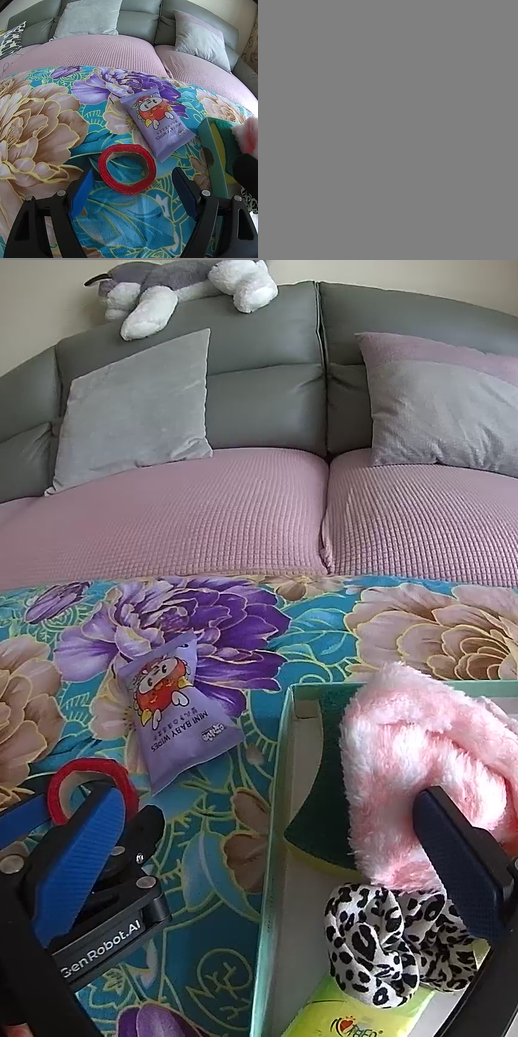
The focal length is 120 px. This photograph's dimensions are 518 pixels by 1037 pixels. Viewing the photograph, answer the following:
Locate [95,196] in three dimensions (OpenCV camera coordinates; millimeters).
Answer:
(-34, 65, 102)

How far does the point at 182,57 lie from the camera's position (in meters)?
0.442

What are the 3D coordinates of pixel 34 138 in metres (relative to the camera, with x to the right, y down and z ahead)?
(-0.126, 0.010, 0.127)

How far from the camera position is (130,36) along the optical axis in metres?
0.573

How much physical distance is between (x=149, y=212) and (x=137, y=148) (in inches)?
2.71

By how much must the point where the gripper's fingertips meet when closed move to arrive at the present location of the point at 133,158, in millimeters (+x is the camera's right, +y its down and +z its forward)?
(2, -9, 6)

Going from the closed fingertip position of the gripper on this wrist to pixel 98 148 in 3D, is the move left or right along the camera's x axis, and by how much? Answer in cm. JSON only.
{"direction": "left", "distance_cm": 3.9}

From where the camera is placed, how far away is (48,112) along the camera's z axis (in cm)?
15.6

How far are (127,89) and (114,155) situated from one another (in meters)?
0.127

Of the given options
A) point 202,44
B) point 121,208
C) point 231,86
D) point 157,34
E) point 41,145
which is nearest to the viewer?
point 121,208

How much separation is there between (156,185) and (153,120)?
77 millimetres

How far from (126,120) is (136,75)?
13.2 cm

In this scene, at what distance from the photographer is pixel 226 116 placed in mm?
219

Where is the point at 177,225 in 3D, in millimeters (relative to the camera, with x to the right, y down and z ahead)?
(51, 101, 92)

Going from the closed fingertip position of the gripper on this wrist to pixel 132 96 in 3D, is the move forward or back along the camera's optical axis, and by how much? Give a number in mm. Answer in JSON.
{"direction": "forward", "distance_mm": 47}

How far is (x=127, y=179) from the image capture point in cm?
11.9

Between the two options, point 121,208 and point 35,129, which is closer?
point 121,208

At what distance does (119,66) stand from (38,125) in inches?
9.21

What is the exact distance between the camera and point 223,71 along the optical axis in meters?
0.472

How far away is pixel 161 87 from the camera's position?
0.753 feet

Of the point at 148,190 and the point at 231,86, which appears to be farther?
the point at 231,86

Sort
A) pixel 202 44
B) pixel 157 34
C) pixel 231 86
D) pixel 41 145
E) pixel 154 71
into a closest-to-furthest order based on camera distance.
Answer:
pixel 41 145 < pixel 154 71 < pixel 231 86 < pixel 202 44 < pixel 157 34

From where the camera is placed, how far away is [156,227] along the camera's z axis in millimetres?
90

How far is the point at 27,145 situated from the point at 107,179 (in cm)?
11.8

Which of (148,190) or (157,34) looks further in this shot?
(157,34)

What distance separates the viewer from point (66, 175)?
0.109 meters

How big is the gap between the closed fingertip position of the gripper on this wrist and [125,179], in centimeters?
1.5
